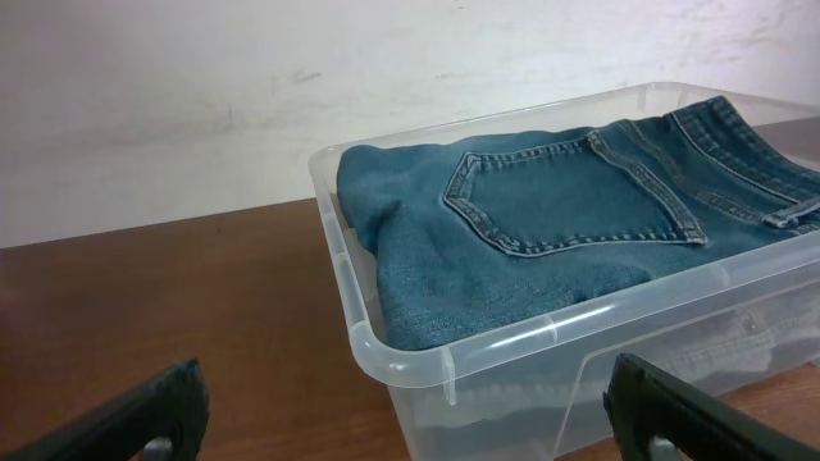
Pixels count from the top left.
[request] Up or down from the gripper's aim in the wrist cam: how far to the container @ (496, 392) in cm?
[reply] down: 7.1 cm
[request] Horizontal alignment with the denim @ (519, 223) requires moving which way, left or right?
[reply] right
[request] Find the left/right offset of the container relative to the tips of the gripper. Measure in cm.
[reply] right: 3.8 cm
[request] The denim @ (519, 223) is how far from the camera in cm?
[reply] ~28.1 cm
